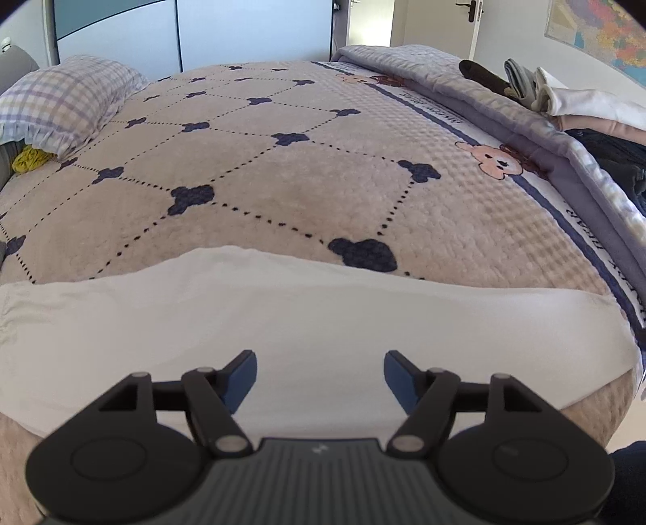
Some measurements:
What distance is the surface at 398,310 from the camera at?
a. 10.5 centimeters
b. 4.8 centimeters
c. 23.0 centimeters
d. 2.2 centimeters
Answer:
c.
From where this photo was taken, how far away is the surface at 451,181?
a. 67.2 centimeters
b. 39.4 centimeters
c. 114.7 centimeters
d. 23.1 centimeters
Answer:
b.
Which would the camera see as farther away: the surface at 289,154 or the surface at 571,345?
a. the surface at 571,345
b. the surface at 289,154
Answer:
b.
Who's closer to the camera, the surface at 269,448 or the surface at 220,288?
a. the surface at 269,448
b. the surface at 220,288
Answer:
a.
